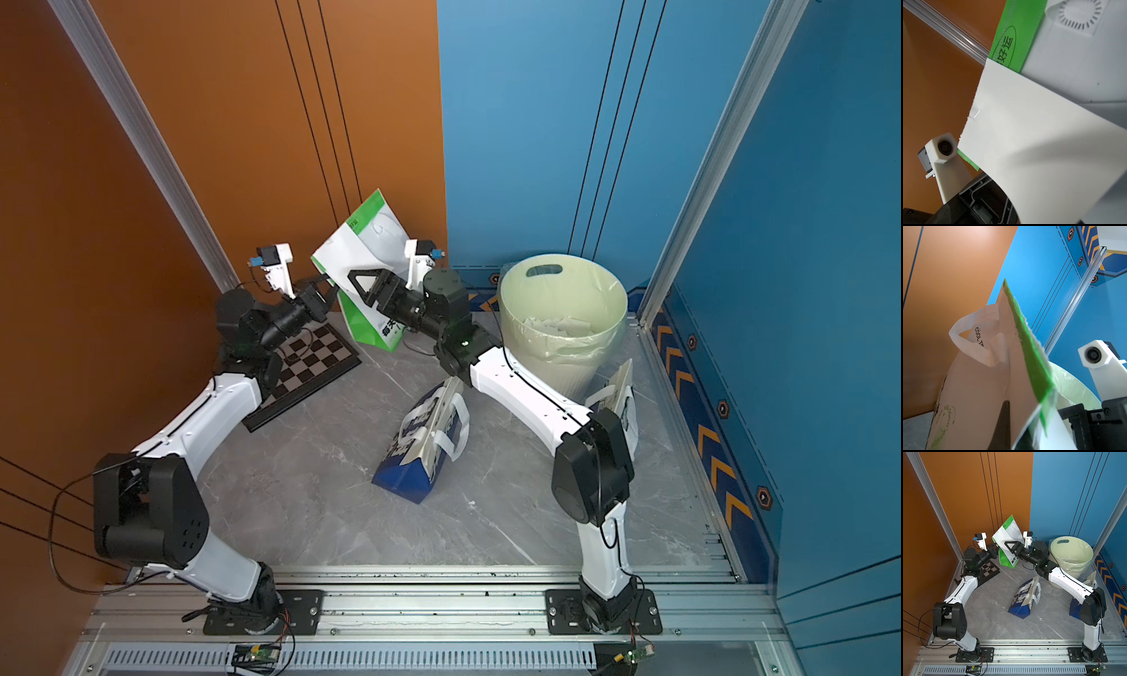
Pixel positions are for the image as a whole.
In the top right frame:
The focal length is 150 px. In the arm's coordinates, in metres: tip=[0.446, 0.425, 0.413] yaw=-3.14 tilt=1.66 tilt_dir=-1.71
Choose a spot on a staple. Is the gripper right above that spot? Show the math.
Staple: pixel (977, 114)
Spot straight below the gripper: (1021, 221)
Error right in the image ≈ 0.021 m (as if seen from straight overhead; perspective puts the point's pixel left of the landing spot)
Error up in the image ≈ 0.062 m
Image right, in the arm's axes = (cos(yaw), sin(yaw)) = (cos(-3.14), sin(-3.14)) = (-1.000, -0.002)
Image up, in the arm's axes = (-sin(yaw), cos(yaw)) = (0.002, -1.000)
Move = error right · image right + error up · image up = 0.021 · (-1.000, -0.002) + 0.062 · (0.002, -1.000) = (-0.021, -0.062) m
Target = tip + move = (0.446, 0.425) + (-0.021, -0.062) = (0.425, 0.363) m
Distance to move = √((-0.021)² + (-0.062)²) = 0.065 m
Lined up (within 0.02 m)? 0.065 ≥ 0.02, so no
